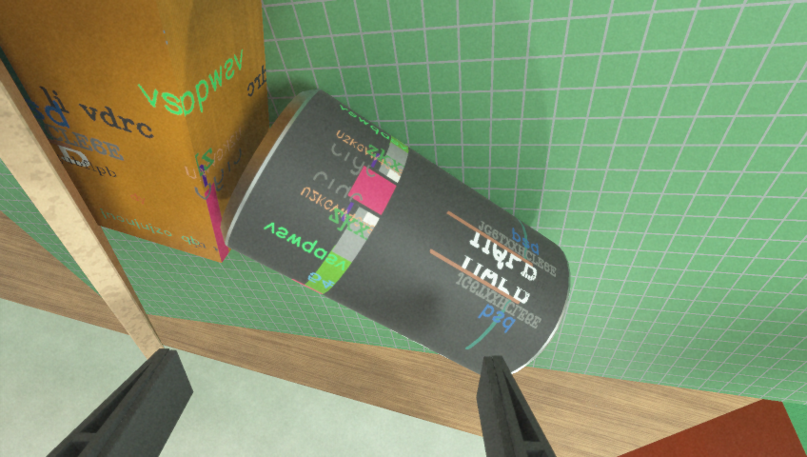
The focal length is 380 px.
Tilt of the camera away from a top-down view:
47 degrees
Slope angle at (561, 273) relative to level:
84 degrees
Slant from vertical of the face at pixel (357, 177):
26 degrees
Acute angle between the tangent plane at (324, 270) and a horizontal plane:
7 degrees
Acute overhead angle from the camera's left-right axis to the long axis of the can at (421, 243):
31 degrees
